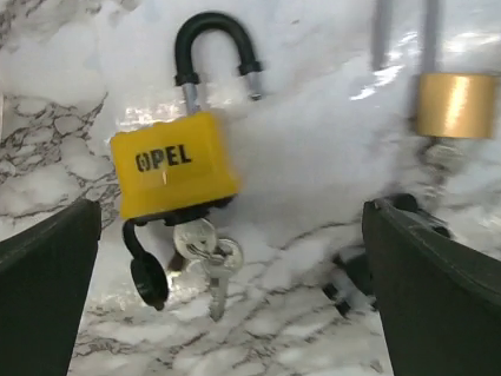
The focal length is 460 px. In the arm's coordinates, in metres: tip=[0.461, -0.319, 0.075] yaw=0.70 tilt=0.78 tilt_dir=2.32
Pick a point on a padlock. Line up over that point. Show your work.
Padlock: pixel (175, 172)
Spot straight below the gripper: (238, 191)
Gap right in the image ≈ -0.024 m
Gap up in the image ≈ 0.007 m
Image right, in the arm's axes = (cos(yaw), sin(yaw)) = (cos(0.70), sin(0.70)) = (0.765, 0.644)
Image up, in the arm's axes = (-sin(yaw), cos(yaw)) = (-0.644, 0.765)
Move = gap right · image right + gap up · image up = -0.024 · (0.765, 0.644) + 0.007 · (-0.644, 0.765) = (-0.023, -0.010) m
Target = tip + move = (0.461, -0.319) + (-0.023, -0.010) = (0.438, -0.329) m
Distance to move = √((-0.023)² + (-0.010)²) = 0.025 m
Lined up already (within 0.02 m)? 0.025 ≥ 0.02, so no
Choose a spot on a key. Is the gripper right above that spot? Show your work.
Key: pixel (222, 264)
Spot straight below the gripper: (238, 191)
Gap right in the image ≈ -0.009 m
Gap up in the image ≈ -0.039 m
Image right, in the arm's axes = (cos(yaw), sin(yaw)) = (cos(0.70), sin(0.70)) = (0.765, 0.644)
Image up, in the arm's axes = (-sin(yaw), cos(yaw)) = (-0.644, 0.765)
Move = gap right · image right + gap up · image up = -0.009 · (0.765, 0.644) + (-0.039) · (-0.644, 0.765) = (0.018, -0.036) m
Target = tip + move = (0.461, -0.319) + (0.018, -0.036) = (0.479, -0.355) m
Distance to move = √(0.018² + (-0.036)²) = 0.040 m
Lined up (within 0.02 m)? 0.040 ≥ 0.02, so no
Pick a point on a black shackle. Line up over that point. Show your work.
Black shackle: pixel (209, 21)
Spot straight below the gripper: (238, 191)
Gap right in the image ≈ -0.013 m
Gap up in the image ≈ 0.067 m
Image right, in the arm's axes = (cos(yaw), sin(yaw)) = (cos(0.70), sin(0.70)) = (0.765, 0.644)
Image up, in the arm's axes = (-sin(yaw), cos(yaw)) = (-0.644, 0.765)
Move = gap right · image right + gap up · image up = -0.013 · (0.765, 0.644) + 0.067 · (-0.644, 0.765) = (-0.053, 0.043) m
Target = tip + move = (0.461, -0.319) + (-0.053, 0.043) = (0.408, -0.276) m
Distance to move = √((-0.053)² + 0.043²) = 0.068 m
Lined up already (within 0.02 m)? 0.068 ≥ 0.02, so no
